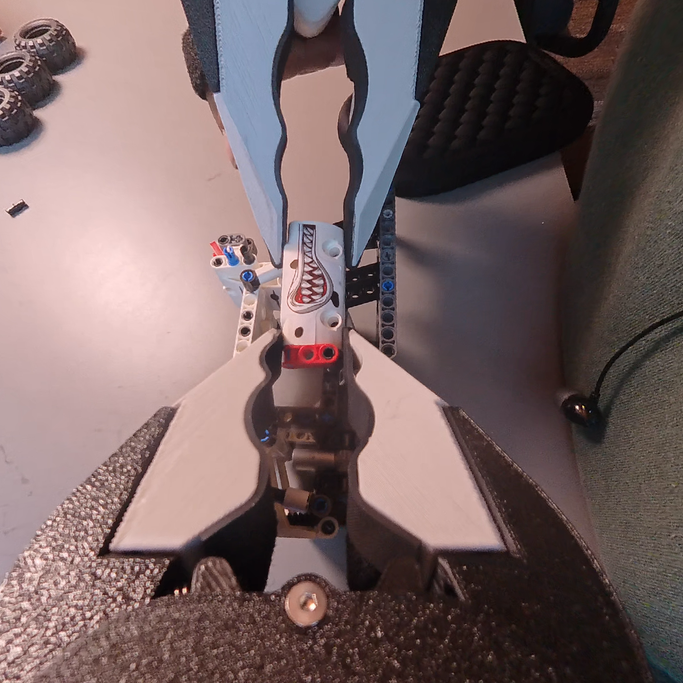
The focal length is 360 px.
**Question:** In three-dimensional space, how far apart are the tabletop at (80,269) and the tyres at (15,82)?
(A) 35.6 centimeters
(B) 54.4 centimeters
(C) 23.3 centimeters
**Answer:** (C) 23.3 centimeters

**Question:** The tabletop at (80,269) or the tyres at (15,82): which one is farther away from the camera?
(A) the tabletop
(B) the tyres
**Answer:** (B) the tyres

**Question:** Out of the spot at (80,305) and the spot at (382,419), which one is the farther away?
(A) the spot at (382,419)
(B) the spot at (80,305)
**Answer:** (B) the spot at (80,305)

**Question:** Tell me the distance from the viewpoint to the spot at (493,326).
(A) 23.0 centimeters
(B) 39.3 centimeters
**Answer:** (A) 23.0 centimeters

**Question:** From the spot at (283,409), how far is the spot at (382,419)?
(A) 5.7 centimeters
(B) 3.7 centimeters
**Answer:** (A) 5.7 centimeters

